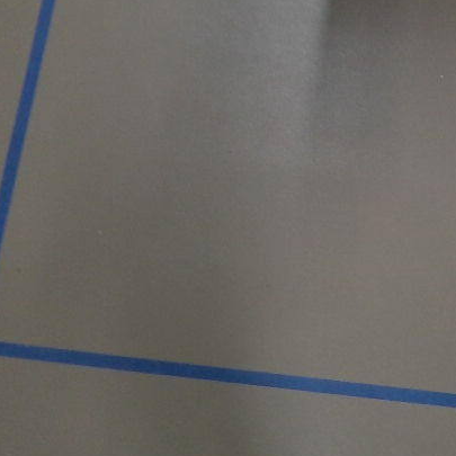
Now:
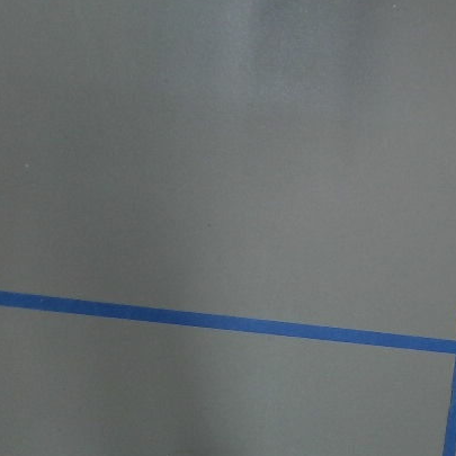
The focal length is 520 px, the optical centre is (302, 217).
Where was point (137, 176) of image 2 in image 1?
[203, 239]
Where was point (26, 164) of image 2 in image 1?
[102, 230]
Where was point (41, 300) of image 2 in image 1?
[111, 357]
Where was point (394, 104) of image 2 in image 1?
[444, 167]
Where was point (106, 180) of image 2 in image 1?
[174, 244]
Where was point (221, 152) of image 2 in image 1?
[280, 216]
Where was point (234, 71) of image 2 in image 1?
[292, 140]
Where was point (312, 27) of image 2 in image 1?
[364, 98]
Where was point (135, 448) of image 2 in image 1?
out of view
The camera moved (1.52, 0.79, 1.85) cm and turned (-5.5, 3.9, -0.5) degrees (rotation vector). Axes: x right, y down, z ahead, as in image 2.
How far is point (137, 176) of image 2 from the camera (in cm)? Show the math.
In image 1: (203, 239)
Lens distortion: small
With the camera's turn undone = (203, 239) rotated by (5.5, -3.9, 0.5) degrees = (166, 188)
Parallax in x = 166 - 137 = 29 px
Pixels from centre = 166 - 302 = -136 px
Depth = (focal length · move right - pixels from centre · move ahead) / parallax = (520 · 1.52 - (-136) · 1.85) / 29 = (790.4 - (-251.6)) / 29 = 1042 / 29 = 35.9 cm
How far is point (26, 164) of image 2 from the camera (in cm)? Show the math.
In image 1: (102, 230)
Lens distortion: small
With the camera's turn undone = (102, 230) rotated by (5.5, -3.9, 0.5) degrees = (60, 178)
Parallax in x = 60 - 26 = 34 px
Pixels from centre = 60 - 302 = -242 px
Depth = (focal length · move right - pixels from centre · move ahead) / parallax = (520 · 1.52 - (-242) · 1.85) / 34 = (790.4 - (-447.7)) / 34 = 1238.1 / 34 = 36.4 cm
